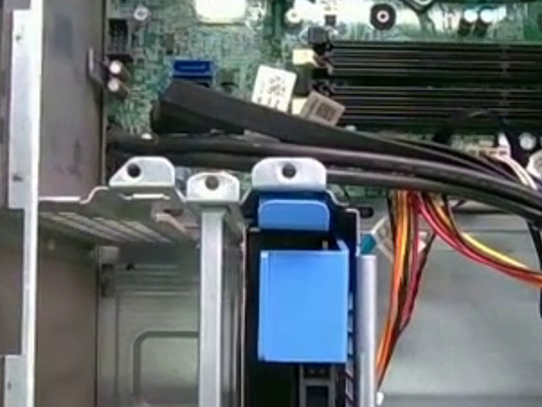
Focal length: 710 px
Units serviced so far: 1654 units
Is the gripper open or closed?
No gripper can be clearly made out in the photo, so it isn't possible to tell.

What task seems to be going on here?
Working inside an opened computer

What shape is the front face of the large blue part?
It is roughly rectangular.

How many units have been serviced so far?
1654 units

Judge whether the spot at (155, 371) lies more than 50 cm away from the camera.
No

